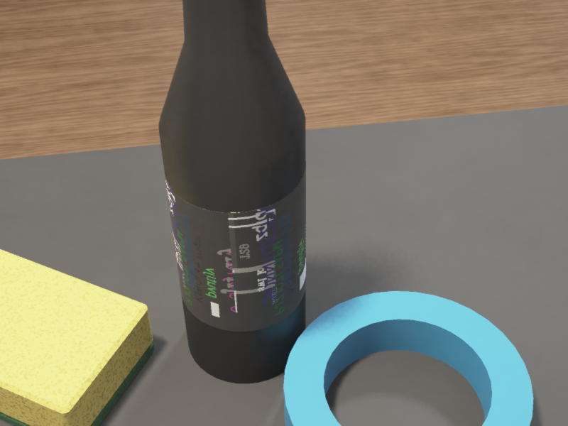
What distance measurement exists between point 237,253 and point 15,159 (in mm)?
244

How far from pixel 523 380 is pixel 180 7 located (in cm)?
202.5

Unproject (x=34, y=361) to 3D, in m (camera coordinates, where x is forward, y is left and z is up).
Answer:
(0.428, 0.113, -0.068)

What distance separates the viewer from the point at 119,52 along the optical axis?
7.195 feet

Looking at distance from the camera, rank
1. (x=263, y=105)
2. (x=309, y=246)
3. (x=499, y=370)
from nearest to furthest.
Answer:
(x=263, y=105), (x=499, y=370), (x=309, y=246)

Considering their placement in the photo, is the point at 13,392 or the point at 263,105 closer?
the point at 263,105

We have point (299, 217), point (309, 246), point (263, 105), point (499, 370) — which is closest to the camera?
point (263, 105)

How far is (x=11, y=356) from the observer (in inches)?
16.95

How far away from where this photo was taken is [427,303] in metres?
0.462

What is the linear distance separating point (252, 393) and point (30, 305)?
11.5 cm

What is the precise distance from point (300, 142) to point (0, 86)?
6.094ft

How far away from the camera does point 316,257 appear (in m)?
0.519

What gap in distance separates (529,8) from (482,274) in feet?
6.349

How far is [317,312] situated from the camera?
49.0cm

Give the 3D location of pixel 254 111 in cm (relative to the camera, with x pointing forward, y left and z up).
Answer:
(35.6, 1.1, 3.8)

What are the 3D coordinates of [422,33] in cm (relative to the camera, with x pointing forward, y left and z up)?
(223.1, -32.7, 42.4)

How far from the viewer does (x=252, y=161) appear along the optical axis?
1.191 ft

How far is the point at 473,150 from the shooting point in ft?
1.910

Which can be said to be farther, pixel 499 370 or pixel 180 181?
pixel 499 370

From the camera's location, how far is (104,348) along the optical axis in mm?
433

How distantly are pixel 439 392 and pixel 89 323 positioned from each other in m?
0.170

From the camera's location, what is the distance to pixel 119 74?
2129 mm
